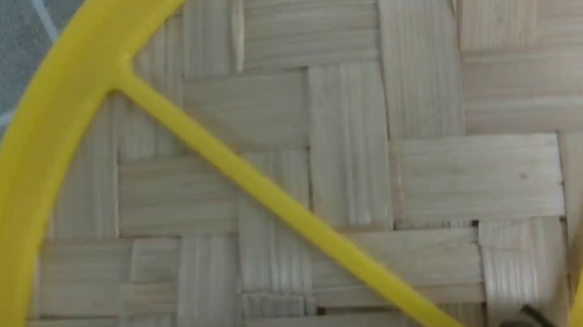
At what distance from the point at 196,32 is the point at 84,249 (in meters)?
0.050

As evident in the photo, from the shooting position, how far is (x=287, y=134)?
148mm

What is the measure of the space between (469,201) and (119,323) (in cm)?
7.3

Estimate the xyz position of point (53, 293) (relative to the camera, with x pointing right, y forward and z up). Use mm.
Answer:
(-48, 147, -26)

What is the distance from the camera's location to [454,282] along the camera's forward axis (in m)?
0.140

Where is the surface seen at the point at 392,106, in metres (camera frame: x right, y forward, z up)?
(0.020, 0.147, 0.011)

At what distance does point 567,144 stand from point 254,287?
6.8 cm

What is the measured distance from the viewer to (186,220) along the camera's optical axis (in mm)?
147

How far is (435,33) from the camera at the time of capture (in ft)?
0.484

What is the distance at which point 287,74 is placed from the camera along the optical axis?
0.149 meters

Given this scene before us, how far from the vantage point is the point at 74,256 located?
148 millimetres

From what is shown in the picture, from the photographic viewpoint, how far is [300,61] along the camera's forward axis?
15.0cm

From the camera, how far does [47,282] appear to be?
0.483ft

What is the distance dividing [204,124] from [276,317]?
0.137 ft

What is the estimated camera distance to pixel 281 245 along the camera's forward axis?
0.475 feet

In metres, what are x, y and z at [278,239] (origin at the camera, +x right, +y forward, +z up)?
(-0.003, 0.145, -0.015)
